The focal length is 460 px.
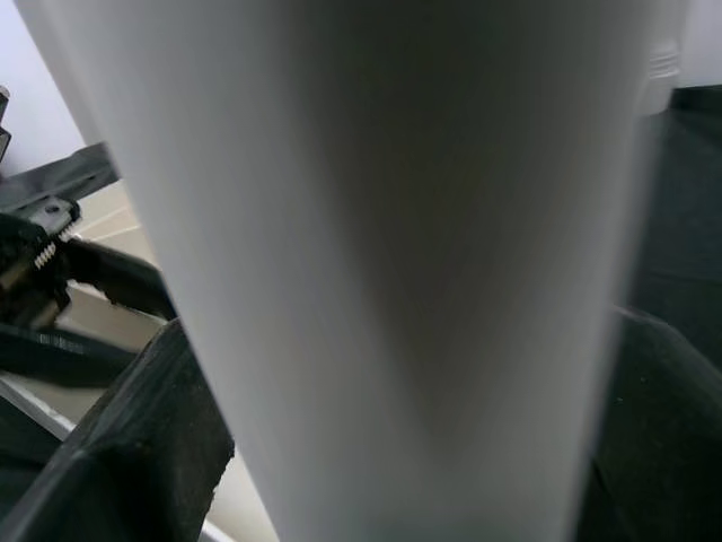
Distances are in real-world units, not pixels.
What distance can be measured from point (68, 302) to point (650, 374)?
19.9 cm

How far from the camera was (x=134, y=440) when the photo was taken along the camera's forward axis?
0.06m

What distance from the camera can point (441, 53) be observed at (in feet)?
0.13

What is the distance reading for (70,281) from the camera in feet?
0.63

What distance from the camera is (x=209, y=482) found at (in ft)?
0.22

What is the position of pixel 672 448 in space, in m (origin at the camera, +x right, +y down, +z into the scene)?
(0.043, 0.025, 0.063)

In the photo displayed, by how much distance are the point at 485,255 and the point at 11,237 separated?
0.575ft

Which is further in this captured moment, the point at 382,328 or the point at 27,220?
the point at 27,220

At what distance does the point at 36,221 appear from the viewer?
0.17 metres

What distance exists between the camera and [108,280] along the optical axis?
0.18 meters

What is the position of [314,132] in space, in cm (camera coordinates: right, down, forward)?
(-0.4, -1.2, 4.3)

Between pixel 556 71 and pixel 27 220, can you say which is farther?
pixel 27 220

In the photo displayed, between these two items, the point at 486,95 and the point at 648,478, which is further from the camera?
the point at 648,478

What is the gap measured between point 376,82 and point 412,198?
0.036 ft

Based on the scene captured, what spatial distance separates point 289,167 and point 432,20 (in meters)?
0.02

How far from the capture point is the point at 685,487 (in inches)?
2.41

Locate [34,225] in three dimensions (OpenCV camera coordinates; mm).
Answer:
(-122, -15, 170)

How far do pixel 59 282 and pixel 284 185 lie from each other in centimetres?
17.2

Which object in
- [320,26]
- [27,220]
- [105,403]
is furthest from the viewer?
[27,220]

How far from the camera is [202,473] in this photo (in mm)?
66

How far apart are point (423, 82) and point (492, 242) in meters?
0.02

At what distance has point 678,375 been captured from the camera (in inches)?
2.48

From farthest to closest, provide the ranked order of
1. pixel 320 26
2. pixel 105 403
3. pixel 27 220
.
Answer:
pixel 27 220, pixel 105 403, pixel 320 26
